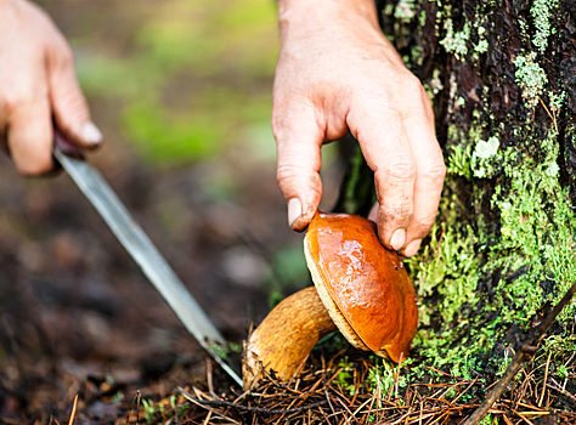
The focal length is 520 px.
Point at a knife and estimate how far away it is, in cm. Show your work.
Location: (141, 250)
Edge pixels: (56, 134), (241, 384)
Apparent size = sqrt((241 - 56)**2 + (384 - 134)**2) = 311 px
Physical size ~ 21.0 cm
Depth = focal length * physical size / apparent size = 520 * 21.0 / 311 = 35.1 cm
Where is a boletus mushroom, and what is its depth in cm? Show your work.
Location: (337, 301)
Edge pixels: (243, 380), (396, 253)
Apparent size = sqrt((396 - 243)**2 + (380 - 253)**2) = 199 px
Physical size ~ 9.8 cm
Depth = focal length * physical size / apparent size = 520 * 9.8 / 199 = 25.6 cm
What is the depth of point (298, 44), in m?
0.29
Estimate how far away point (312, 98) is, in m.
0.28
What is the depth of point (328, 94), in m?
0.27
